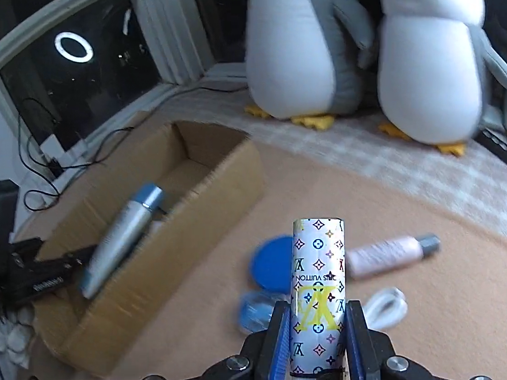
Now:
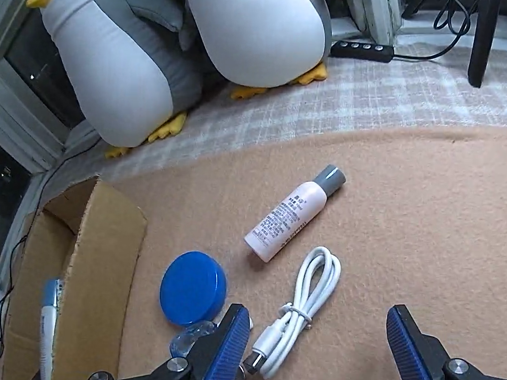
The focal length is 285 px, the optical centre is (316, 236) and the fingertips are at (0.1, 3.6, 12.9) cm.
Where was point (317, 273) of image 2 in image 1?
[386, 307]
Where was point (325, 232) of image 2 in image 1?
[405, 281]
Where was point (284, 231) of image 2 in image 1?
[378, 264]
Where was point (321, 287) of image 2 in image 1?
[386, 318]
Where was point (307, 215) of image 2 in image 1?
[401, 262]
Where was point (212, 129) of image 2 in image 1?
[352, 146]
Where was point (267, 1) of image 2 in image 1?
[448, 72]
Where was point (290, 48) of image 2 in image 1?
[446, 121]
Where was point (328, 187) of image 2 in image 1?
[426, 249]
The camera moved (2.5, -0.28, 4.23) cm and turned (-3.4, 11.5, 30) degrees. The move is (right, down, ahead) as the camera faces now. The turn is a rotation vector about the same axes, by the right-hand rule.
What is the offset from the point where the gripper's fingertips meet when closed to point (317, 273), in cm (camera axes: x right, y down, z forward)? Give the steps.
Same point in image 1: (386, 307)
Lens distortion: too large to triangulate
Estimated depth ≈ 15.9 cm
Right of the camera = (x − centre x) × depth ÷ focal length = (317 − 316) × 15.9 ÷ 285 = 0.1 cm
Down from the camera = (y − centre y) × depth ÷ focal length = (273 − 236) × 15.9 ÷ 285 = 2.1 cm
From the fingertips = (right, down, depth) − fingertips = (0.1, 2.1, 15.9) − (0.1, 3.6, 12.9) = (0.0, -1.5, 3.0) cm
Between the fingers? no
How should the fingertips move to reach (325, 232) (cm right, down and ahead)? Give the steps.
Same point in image 1: (405, 281)
Lens distortion: too large to triangulate
Estimated depth ≈ 17.0 cm
Right of the camera = (x − centre x) × depth ÷ focal length = (325 − 316) × 17.0 ÷ 285 = 0.5 cm
Down from the camera = (y − centre y) × depth ÷ focal length = (232 − 236) × 17.0 ÷ 285 = -0.2 cm
From the fingertips = (right, down, depth) − fingertips = (0.5, -0.2, 17.0) − (0.1, 3.6, 12.9) = (0.4, -3.8, 4.1) cm
Between the fingers? no
